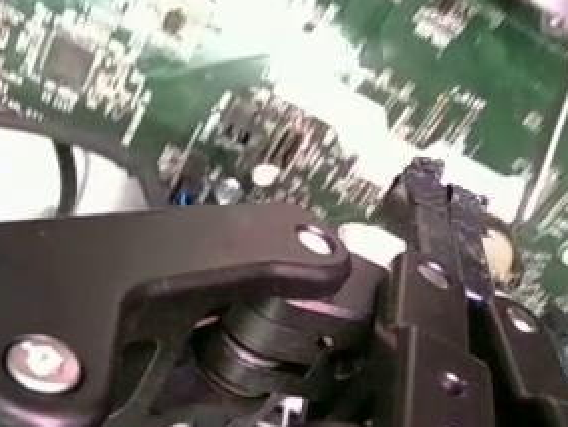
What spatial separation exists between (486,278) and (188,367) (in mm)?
58

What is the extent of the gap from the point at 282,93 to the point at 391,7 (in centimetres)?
3.6

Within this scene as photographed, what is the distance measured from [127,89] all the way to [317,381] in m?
0.127

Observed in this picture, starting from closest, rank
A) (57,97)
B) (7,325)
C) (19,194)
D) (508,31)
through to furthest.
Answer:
(7,325) < (508,31) < (57,97) < (19,194)

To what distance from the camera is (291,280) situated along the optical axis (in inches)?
4.16

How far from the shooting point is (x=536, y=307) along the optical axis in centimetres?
23.9

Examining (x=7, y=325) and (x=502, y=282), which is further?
(x=502, y=282)

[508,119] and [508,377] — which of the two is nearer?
[508,377]

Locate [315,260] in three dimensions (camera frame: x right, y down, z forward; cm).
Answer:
(0.4, 0.7, 10.9)

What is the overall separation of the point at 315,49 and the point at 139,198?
69mm

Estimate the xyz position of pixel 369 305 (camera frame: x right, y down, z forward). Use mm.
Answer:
(13, 13, 116)

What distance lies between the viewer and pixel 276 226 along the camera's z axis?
0.372ft

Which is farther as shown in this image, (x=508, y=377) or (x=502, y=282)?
(x=502, y=282)

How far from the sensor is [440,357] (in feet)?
0.312

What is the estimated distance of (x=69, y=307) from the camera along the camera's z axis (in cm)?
8.0

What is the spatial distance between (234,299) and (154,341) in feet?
0.037

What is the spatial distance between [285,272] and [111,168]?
0.496 feet

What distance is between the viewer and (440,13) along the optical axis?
0.198 meters

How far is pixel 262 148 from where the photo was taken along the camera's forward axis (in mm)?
218

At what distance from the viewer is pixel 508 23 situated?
0.645 feet

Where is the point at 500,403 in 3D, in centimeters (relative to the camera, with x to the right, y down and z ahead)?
(2.9, 2.6, 10.5)

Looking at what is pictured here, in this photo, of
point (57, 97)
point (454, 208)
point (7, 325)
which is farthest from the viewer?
point (57, 97)

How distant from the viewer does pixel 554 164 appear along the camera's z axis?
0.214 meters
